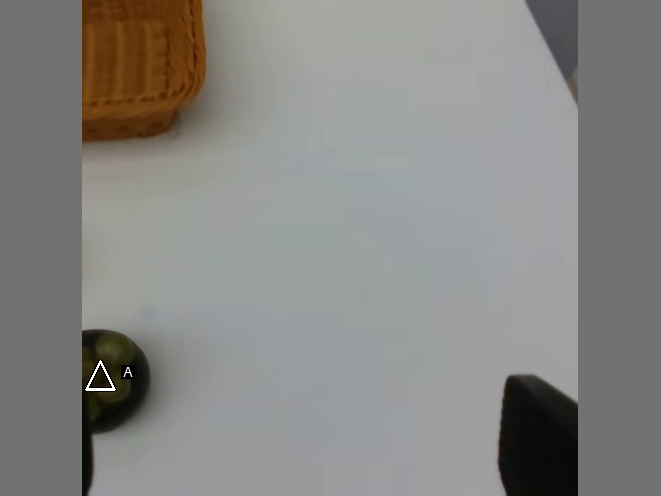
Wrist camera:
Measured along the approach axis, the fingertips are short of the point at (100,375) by 20.6 cm.
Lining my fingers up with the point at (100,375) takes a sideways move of 10.5 cm to the left.
